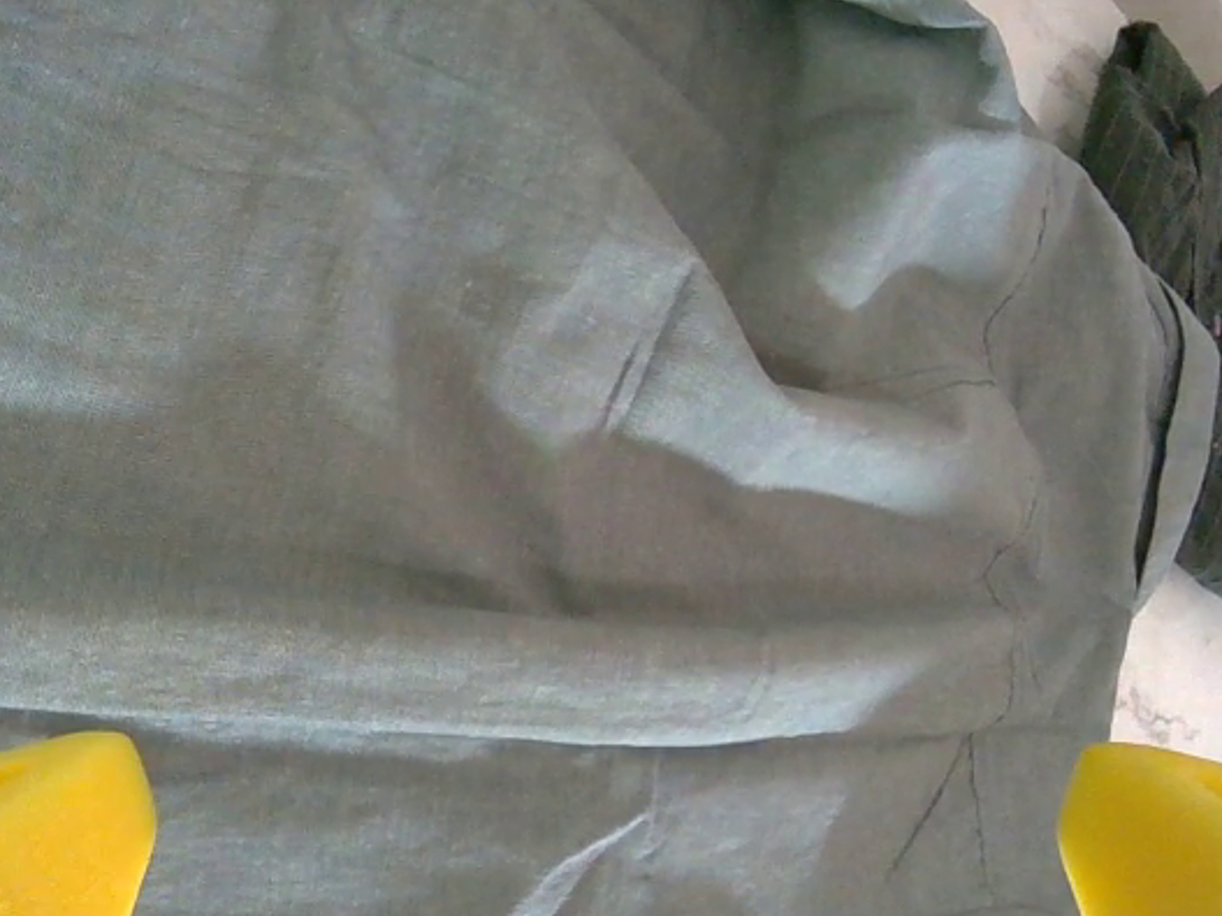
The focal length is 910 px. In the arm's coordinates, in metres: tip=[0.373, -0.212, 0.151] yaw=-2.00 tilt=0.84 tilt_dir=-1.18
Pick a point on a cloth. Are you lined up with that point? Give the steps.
Cloth: at (555, 418)
Spot straight below the gripper: (265, 670)
Offset right in the image ≈ 0.073 m
Offset up in the image ≈ 0.061 m
Image right, in the arm's axes = (cos(yaw), sin(yaw)) = (cos(-2.00), sin(-2.00)) = (-0.416, -0.909)
Image up, in the arm's axes = (-sin(yaw), cos(yaw)) = (0.909, -0.416)
Move = offset right * image right + offset up * image up = 0.073 * (-0.416, -0.909) + 0.061 * (0.909, -0.416) = (0.025, -0.092) m
Target = tip + move = (0.373, -0.212) + (0.025, -0.092) = (0.398, -0.304) m
Distance to move = sqrt(0.025^2 + (-0.092)^2) = 0.095 m
Lined up (within 0.02 m)? 0.095 >= 0.02, so no
